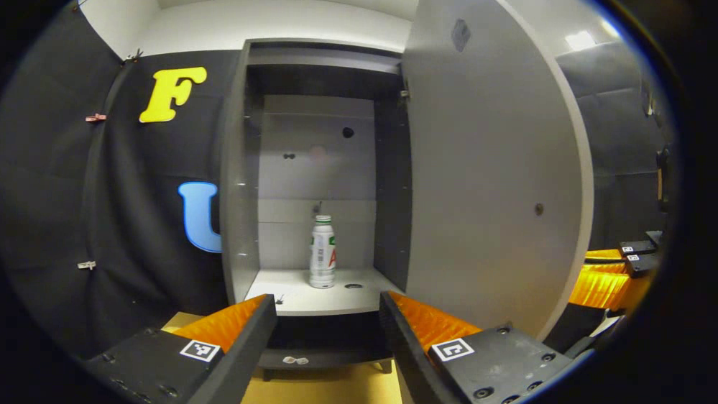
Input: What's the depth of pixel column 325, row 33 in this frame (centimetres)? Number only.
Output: 94.9
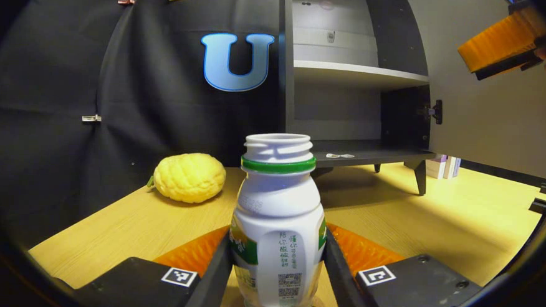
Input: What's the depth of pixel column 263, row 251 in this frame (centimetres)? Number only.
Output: 9.5
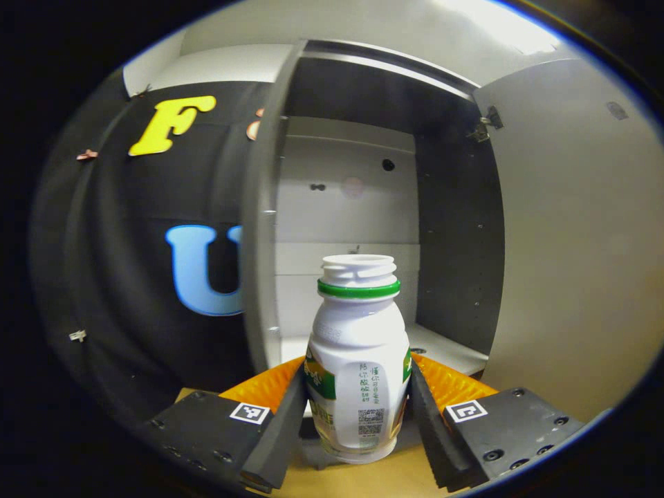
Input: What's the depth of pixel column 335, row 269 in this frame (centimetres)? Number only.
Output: 9.5
